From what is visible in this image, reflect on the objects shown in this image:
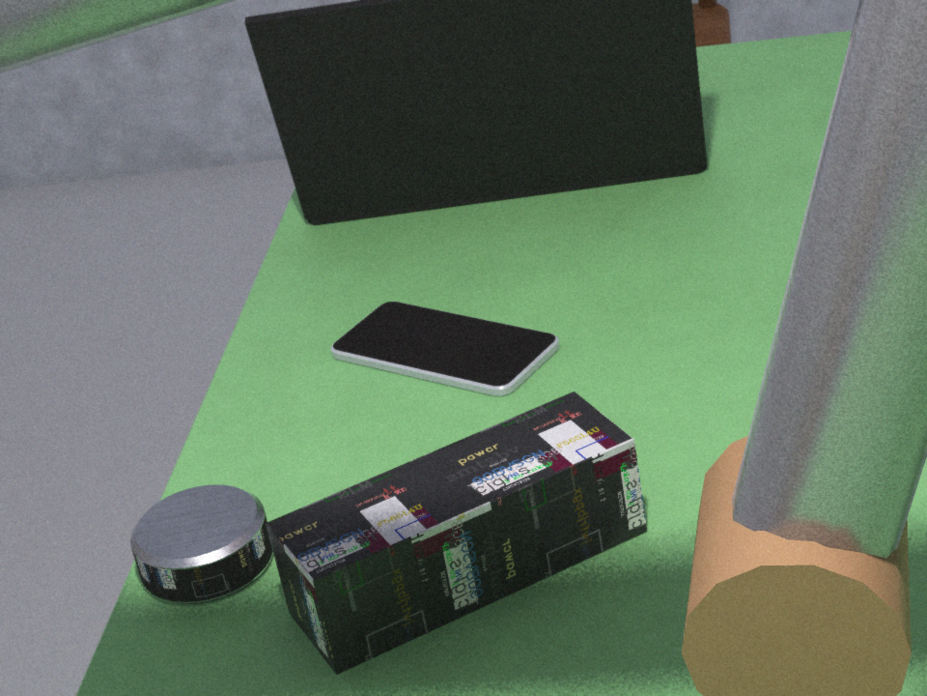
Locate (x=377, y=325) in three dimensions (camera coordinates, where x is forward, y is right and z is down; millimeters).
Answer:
(1420, -64, -17)

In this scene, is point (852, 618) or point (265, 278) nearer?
point (852, 618)

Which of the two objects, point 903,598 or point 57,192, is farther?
point 57,192

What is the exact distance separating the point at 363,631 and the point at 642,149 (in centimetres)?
59.4

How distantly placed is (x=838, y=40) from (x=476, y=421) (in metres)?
0.657

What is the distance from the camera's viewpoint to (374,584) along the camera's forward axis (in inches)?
42.48

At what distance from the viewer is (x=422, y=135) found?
1.530 meters

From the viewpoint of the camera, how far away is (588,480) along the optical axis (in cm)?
112.3

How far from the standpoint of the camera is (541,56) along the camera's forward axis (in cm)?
147.4

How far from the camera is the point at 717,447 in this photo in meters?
1.227

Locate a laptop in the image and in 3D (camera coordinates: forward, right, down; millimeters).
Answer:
(478, 100), at (1505, 12, -195)

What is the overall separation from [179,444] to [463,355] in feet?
5.366

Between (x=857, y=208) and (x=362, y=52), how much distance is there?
0.845 metres

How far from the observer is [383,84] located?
4.893ft

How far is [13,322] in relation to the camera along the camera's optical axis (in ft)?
11.069

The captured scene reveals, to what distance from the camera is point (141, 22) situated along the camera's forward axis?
2.239 ft

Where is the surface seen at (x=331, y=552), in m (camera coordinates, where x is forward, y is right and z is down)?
(1.077, -0.074, 0.115)

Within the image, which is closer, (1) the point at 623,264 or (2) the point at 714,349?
(2) the point at 714,349

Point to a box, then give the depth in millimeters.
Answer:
(457,529), 1091 millimeters
